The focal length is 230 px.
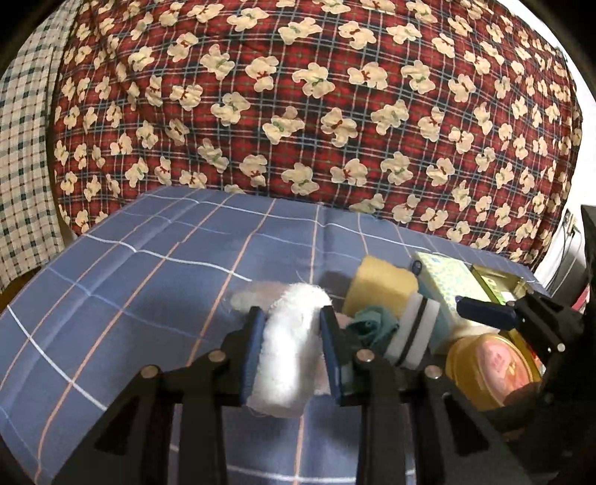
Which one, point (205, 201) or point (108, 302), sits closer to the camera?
point (108, 302)

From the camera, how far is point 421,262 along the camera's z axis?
24.7 cm

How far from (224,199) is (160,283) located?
25.8 cm

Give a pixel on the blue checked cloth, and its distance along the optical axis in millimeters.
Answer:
(156, 291), 201 millimeters

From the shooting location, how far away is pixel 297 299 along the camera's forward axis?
12.8 centimetres

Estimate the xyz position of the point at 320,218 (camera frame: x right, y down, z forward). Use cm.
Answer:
(5.3, -6.8, 41.9)

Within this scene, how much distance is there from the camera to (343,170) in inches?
16.33

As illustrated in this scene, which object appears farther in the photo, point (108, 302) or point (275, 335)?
point (108, 302)

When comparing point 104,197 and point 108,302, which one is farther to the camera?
point 104,197

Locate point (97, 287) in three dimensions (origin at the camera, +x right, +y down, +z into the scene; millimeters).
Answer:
(-212, 35, 180)

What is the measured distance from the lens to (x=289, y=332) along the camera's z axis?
109 millimetres

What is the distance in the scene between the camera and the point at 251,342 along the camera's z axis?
0.088 m

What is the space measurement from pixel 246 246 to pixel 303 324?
198 mm

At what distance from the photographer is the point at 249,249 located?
0.290 metres

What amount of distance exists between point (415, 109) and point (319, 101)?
0.189 m

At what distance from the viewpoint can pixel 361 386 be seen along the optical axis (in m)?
0.066

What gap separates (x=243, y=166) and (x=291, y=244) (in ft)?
0.746

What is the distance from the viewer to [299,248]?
0.311m
